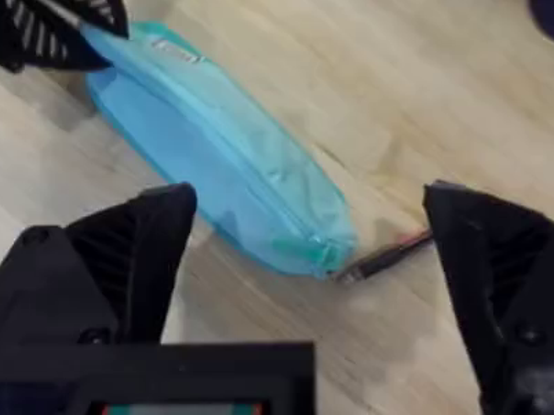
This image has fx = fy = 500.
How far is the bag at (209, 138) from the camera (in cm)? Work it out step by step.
Real size ≈ 20.7 cm
Endpoints: (98, 29), (341, 267)
Size in pixels = √((341 − 98)² + (267 − 29)²) = 340 px
Depth = focal length × real size ÷ size in pixels = 500 × 20.7 ÷ 340 = 30.4 cm
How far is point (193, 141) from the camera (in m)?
0.326
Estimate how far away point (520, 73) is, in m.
0.432
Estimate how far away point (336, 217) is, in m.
0.316
